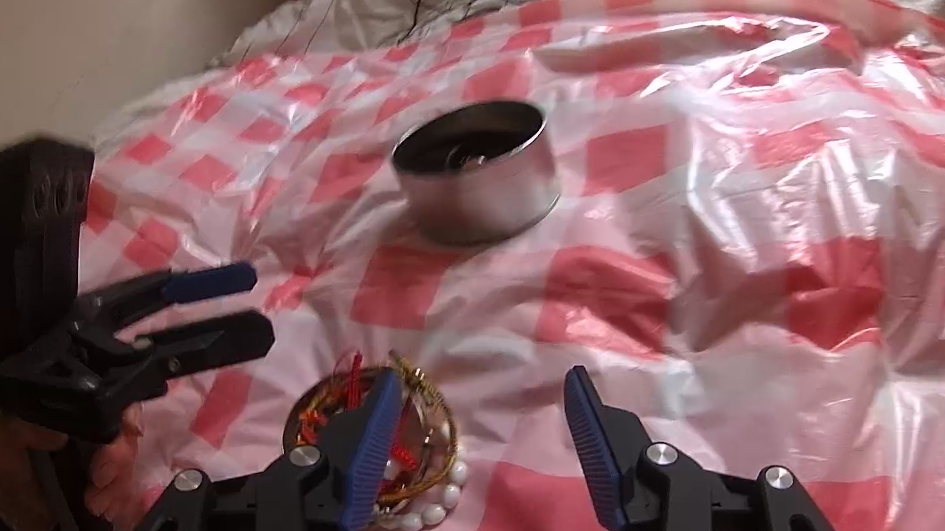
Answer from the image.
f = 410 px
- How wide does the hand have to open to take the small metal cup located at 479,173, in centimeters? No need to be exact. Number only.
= 9
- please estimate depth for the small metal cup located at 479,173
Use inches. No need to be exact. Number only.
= 8
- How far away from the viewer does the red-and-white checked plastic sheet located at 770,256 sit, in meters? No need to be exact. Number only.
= 0.14
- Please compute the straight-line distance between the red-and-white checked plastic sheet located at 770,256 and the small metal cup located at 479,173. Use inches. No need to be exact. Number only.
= 6
